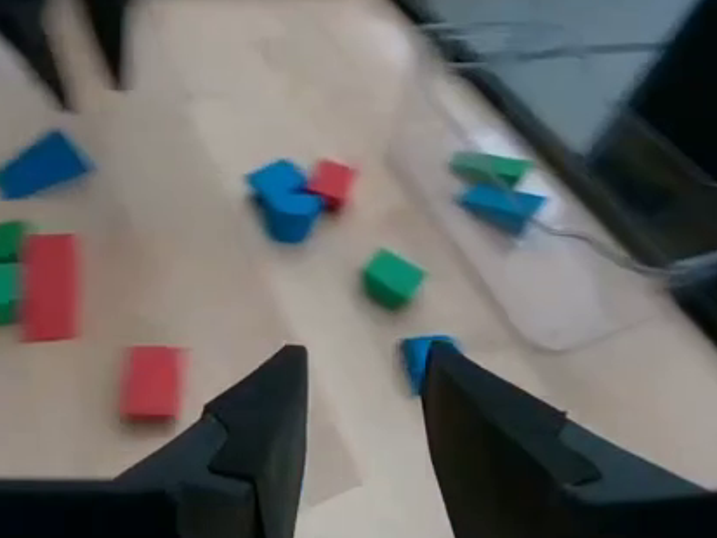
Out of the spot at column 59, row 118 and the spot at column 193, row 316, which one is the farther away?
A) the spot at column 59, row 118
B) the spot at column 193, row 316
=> A
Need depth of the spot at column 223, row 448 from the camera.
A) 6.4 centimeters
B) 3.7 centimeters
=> A
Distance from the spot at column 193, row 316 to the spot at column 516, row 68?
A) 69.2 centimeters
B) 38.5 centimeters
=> B
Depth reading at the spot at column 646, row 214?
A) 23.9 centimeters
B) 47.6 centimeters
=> B
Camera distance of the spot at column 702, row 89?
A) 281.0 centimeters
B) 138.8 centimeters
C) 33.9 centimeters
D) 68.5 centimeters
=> B
